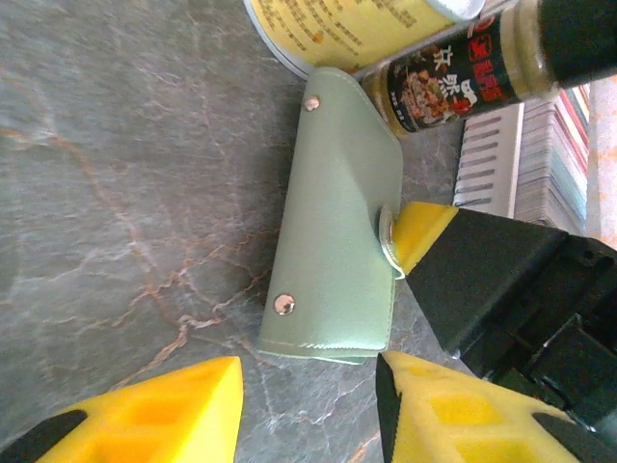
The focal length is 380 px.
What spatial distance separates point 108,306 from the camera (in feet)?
0.345

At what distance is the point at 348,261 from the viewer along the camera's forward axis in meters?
0.144

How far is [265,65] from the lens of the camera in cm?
14.8

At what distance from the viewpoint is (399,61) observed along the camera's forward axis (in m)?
0.173

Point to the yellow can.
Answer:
(337,24)

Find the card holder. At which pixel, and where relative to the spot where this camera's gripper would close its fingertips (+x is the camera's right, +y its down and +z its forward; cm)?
[333, 213], offset (1.0, -4.2, 4.5)

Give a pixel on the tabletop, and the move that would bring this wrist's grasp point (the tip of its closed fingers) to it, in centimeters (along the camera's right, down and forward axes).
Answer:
[116, 193], offset (-5.5, -4.6, 1.5)

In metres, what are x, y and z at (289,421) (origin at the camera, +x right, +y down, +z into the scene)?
(-0.005, 0.073, 0.146)

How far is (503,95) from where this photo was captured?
15.0 cm

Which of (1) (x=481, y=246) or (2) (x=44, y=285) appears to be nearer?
(2) (x=44, y=285)

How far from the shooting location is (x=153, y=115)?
0.383 feet

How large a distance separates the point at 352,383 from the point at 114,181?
130mm

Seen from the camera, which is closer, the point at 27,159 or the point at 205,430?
the point at 205,430

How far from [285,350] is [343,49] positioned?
0.111m

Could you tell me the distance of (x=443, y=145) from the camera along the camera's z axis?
243mm

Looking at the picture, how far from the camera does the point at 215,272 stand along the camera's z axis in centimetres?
12.8

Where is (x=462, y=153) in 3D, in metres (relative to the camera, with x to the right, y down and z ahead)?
(0.107, -0.053, 0.254)

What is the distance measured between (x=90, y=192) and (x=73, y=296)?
0.093 feet

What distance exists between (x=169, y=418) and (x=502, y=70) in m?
0.157

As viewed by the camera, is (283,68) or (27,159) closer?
(27,159)
